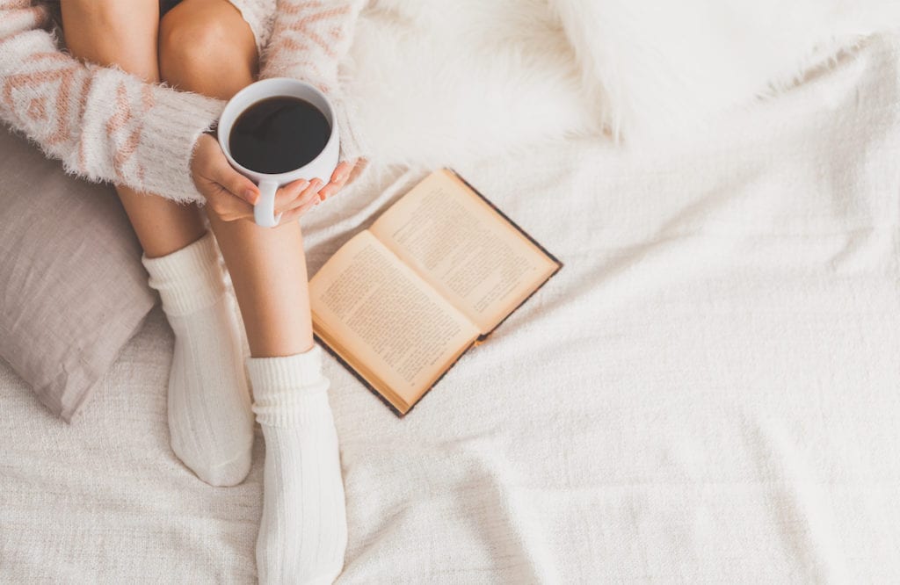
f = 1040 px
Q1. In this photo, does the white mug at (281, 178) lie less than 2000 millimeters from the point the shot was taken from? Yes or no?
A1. yes

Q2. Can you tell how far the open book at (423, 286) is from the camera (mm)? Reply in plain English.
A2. The open book at (423, 286) sits 1172 millimeters from the camera.

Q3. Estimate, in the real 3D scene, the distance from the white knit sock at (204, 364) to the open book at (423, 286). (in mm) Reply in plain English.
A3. As the crow flies, the white knit sock at (204, 364) to the open book at (423, 286) is 254 millimeters.

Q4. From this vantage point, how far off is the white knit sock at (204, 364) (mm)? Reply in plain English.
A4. The distance between the lens and the white knit sock at (204, 364) is 1100 millimeters.

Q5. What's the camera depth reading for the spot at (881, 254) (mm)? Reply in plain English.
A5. The distance from the camera to the spot at (881, 254) comes out to 1161 millimeters.

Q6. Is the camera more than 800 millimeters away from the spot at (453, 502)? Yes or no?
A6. yes

